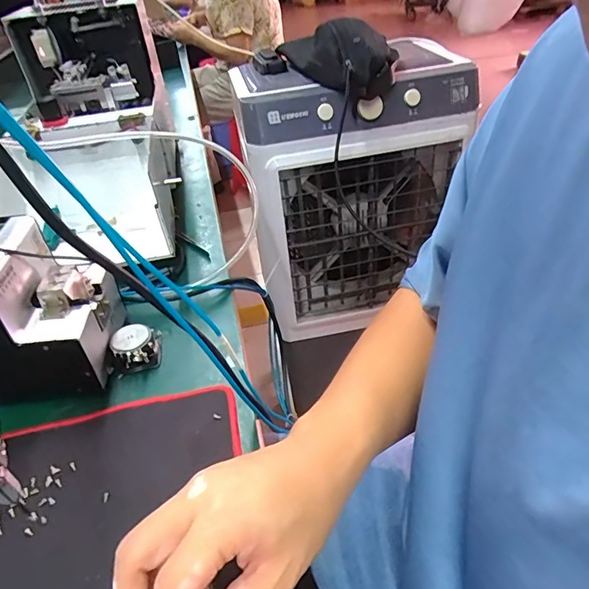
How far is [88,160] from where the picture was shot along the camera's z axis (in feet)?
2.25

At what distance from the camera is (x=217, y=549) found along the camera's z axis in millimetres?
243

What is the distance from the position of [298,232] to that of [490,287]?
0.61m

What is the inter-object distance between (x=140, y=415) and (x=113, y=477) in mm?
64

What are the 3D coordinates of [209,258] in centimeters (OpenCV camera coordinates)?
(-11.9, -5.0, 64.5)

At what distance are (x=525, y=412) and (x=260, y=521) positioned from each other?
15.1 cm

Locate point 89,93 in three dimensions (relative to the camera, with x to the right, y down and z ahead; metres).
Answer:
(-0.302, -0.296, 0.679)

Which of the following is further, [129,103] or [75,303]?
[129,103]

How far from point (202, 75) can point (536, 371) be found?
204.9 cm

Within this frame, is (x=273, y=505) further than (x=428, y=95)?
No

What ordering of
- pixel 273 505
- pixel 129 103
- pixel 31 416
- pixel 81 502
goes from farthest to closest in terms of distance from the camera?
pixel 129 103, pixel 31 416, pixel 81 502, pixel 273 505

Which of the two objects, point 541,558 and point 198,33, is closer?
point 541,558

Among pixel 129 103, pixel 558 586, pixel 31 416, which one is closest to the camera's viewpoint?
pixel 558 586

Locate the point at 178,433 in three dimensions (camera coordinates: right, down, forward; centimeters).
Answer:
(-10.5, 12.6, 41.7)

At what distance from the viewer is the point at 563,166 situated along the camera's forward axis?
24.1cm

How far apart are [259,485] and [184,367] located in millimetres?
239

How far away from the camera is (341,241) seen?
932mm

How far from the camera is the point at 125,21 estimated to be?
30.27 inches

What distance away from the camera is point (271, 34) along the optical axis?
5.744ft

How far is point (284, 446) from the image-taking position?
308 millimetres

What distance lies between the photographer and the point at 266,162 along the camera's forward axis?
76.5cm

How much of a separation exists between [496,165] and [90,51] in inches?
29.59

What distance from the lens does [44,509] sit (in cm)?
37.4
